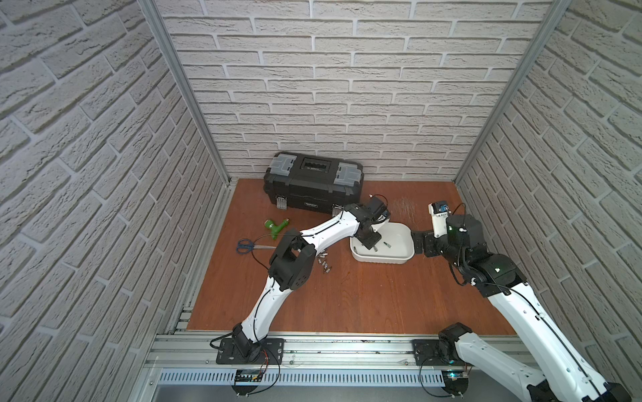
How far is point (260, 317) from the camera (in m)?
0.62
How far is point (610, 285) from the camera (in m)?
0.58
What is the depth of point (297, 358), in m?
0.74
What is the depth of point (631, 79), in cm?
53.5
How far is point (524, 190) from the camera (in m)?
0.84
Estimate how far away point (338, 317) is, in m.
0.83
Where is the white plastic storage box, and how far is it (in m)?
(396, 245), 0.984 m
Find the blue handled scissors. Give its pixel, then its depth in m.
(244, 246), 0.987 m
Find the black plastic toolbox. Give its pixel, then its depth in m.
(294, 181), 0.982 m
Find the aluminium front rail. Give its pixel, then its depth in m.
(322, 360), 0.741 m
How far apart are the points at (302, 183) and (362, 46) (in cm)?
51.9
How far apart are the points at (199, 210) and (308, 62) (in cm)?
72.6
